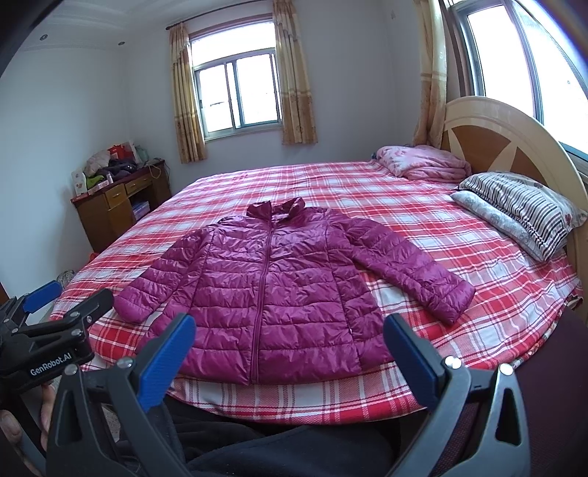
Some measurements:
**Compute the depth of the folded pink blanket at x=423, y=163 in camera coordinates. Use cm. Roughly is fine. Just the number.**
102

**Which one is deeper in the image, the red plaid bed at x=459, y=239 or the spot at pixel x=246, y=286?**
red plaid bed at x=459, y=239

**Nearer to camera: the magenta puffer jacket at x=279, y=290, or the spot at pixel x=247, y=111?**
magenta puffer jacket at x=279, y=290

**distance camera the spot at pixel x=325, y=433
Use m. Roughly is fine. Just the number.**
0.24

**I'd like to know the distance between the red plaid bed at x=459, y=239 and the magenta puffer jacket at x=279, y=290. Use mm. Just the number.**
538

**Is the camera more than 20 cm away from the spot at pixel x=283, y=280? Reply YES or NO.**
YES

